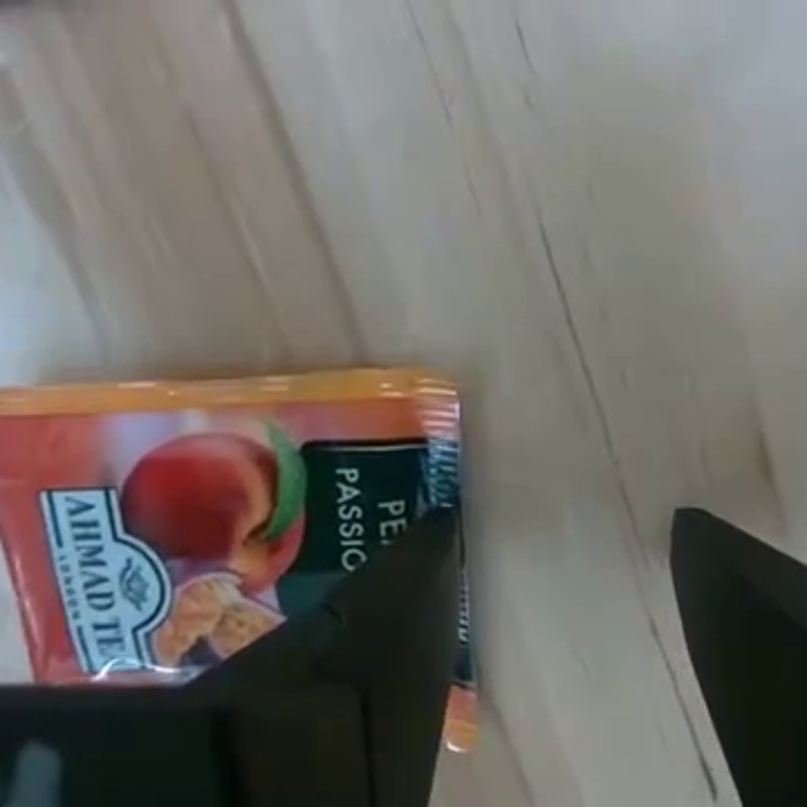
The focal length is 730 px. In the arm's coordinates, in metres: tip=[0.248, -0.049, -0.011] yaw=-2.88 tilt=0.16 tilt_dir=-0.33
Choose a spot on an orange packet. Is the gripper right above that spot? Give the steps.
Orange packet: pixel (193, 496)
Spot straight below the gripper: (570, 524)
Gap right in the image: about -0.057 m
Gap up in the image: about 0.005 m
Image right, in the arm's axes = (cos(yaw), sin(yaw)) = (cos(-2.88), sin(-2.88)) = (-0.966, -0.259)
Image up, in the arm's axes = (-sin(yaw), cos(yaw)) = (0.259, -0.966)
Move = gap right * image right + gap up * image up = -0.057 * (-0.966, -0.259) + 0.005 * (0.259, -0.966) = (0.056, 0.010) m
New position = tip + move = (0.248, -0.049) + (0.056, 0.010) = (0.304, -0.039) m
Distance to move = sqrt(0.056^2 + 0.010^2) = 0.057 m
Lined up (within 0.02 m)? 0.057 >= 0.02, so no
